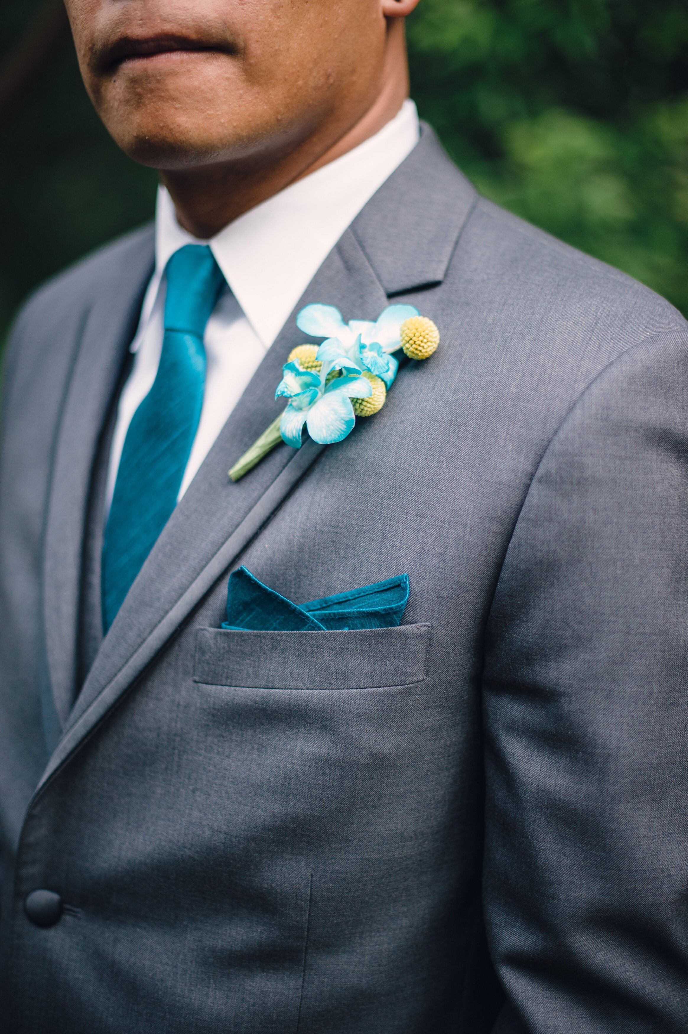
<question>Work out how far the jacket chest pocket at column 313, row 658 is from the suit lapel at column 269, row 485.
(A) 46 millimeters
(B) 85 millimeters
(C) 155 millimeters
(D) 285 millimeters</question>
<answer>(B)</answer>
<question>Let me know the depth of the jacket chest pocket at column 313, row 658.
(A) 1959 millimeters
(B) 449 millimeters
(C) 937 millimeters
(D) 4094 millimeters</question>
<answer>(B)</answer>
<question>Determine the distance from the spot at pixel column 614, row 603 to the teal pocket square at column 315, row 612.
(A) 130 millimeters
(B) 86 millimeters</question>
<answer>(A)</answer>
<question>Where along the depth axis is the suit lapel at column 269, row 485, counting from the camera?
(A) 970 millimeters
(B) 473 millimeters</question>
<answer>(B)</answer>
